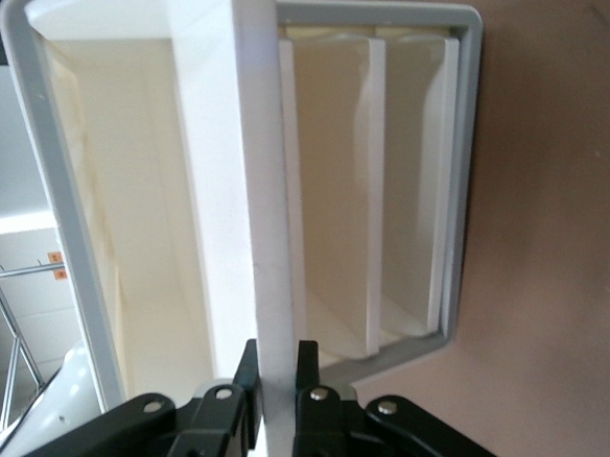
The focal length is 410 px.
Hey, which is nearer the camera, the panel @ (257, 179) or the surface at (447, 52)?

panel @ (257, 179)

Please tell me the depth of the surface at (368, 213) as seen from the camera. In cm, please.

30.4

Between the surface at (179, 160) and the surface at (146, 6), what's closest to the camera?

surface at (146, 6)

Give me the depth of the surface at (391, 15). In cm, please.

25.4

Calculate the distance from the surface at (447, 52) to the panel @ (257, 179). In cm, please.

24.0

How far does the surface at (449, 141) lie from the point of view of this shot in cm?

31.3

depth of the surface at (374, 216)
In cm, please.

30.3

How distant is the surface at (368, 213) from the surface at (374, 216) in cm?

0.5

